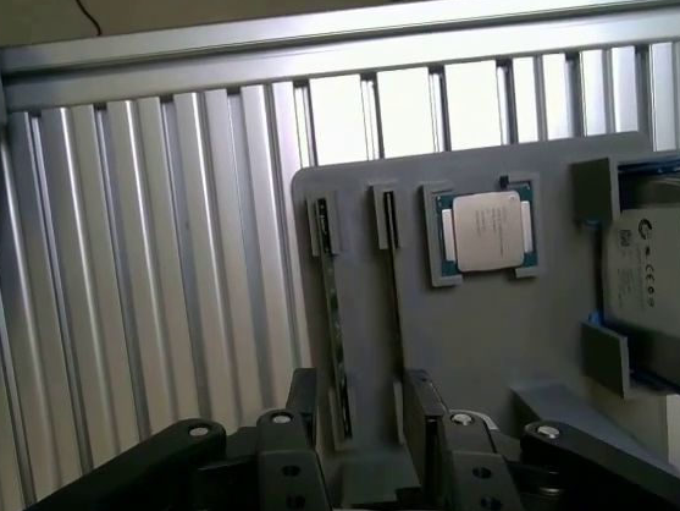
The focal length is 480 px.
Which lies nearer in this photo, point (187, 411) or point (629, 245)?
point (629, 245)

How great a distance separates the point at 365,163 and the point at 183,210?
114 mm

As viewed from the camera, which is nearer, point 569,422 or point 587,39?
point 569,422

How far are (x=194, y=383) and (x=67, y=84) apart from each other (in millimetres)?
198

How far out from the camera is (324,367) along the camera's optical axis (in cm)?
29.5

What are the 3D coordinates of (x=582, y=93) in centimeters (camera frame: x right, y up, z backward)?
(14.3, 9.6, -28.6)

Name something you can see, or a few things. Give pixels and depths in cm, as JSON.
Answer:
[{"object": "hard drive", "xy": [665, 274], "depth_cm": 22.6}, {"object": "slatted worktop", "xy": [177, 274], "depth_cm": 29.3}, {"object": "grey holder", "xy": [509, 347], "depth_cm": 28.8}, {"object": "ram", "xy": [332, 323], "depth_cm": 26.8}]

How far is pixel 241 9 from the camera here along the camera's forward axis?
3.575 ft

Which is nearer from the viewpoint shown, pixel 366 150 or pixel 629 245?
pixel 629 245

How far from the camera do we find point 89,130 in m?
0.284

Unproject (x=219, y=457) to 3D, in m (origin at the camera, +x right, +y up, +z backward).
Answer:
(-0.025, -0.042, -0.098)

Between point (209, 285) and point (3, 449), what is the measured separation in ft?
0.569

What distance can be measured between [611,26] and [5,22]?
1.320m

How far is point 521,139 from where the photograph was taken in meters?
0.286

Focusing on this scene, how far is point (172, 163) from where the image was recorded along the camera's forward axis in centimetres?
29.0

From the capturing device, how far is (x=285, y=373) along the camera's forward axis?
297 millimetres

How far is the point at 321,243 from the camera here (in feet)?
0.838

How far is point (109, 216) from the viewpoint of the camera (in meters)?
0.290
